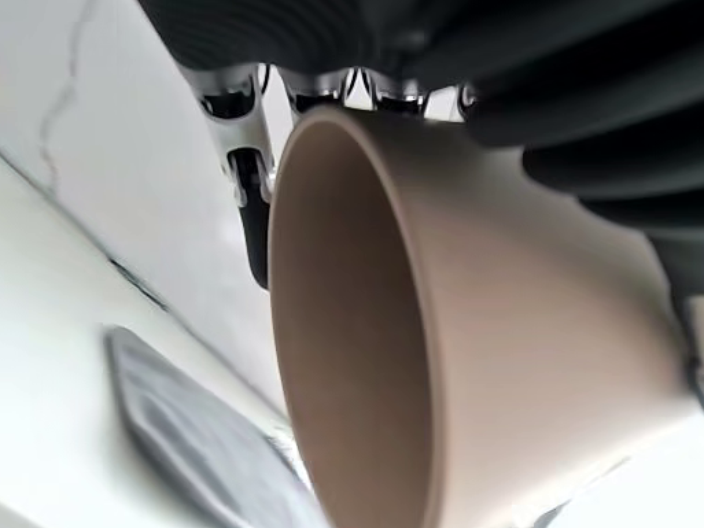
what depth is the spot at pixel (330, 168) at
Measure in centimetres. 11.7 centimetres
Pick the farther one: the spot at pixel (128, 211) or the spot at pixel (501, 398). the spot at pixel (128, 211)
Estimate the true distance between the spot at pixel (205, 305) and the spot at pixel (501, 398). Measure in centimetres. 69.8 centimetres
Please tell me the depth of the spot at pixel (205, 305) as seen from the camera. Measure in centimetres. 71.0 centimetres
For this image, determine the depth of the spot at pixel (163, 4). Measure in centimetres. 6.8 centimetres
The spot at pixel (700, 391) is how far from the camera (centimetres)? 7.6 centimetres
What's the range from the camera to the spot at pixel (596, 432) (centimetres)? 7.1 centimetres
